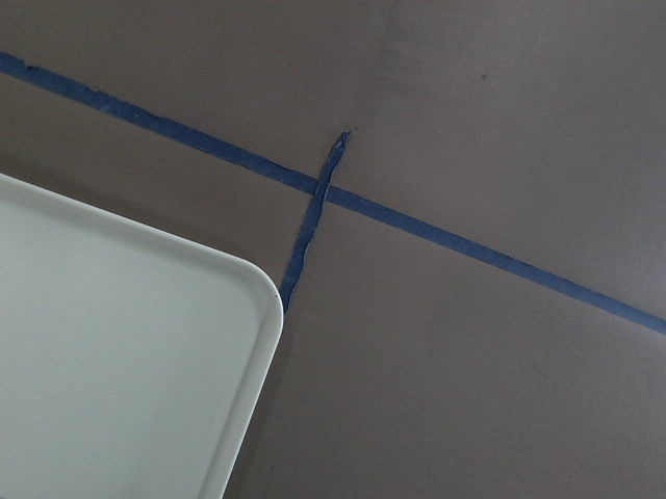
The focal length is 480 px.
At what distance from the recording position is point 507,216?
0.324m

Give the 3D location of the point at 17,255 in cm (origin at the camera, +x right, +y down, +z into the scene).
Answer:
(-16.0, 0.2, 24.5)

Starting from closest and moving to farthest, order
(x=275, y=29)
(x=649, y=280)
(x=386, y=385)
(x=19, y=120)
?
(x=19, y=120) → (x=275, y=29) → (x=386, y=385) → (x=649, y=280)

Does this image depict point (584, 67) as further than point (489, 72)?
Yes

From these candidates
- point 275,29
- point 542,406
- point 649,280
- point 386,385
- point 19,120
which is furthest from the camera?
point 649,280

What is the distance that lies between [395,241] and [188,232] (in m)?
0.124

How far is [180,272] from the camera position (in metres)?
0.266

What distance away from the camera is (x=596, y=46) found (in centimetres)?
34.3

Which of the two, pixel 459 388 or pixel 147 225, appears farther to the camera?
pixel 459 388

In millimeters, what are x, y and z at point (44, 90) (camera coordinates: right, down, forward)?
(-149, -83, 249)

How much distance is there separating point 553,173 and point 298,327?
204mm

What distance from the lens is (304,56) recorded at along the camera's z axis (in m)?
0.285

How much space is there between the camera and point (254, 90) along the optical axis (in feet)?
0.911

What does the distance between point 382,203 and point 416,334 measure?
0.086 m

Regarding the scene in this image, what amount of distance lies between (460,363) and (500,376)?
3.2 centimetres

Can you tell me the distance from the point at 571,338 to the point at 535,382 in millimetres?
41

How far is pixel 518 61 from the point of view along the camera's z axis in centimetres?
32.5

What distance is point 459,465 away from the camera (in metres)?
0.317

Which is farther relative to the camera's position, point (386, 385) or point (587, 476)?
point (587, 476)

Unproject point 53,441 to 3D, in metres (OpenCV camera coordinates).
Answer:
(-0.145, 0.098, 0.249)

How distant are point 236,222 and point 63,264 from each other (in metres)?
0.091

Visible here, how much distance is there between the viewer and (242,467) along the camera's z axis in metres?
0.278

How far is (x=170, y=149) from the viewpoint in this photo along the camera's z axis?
26.6 cm
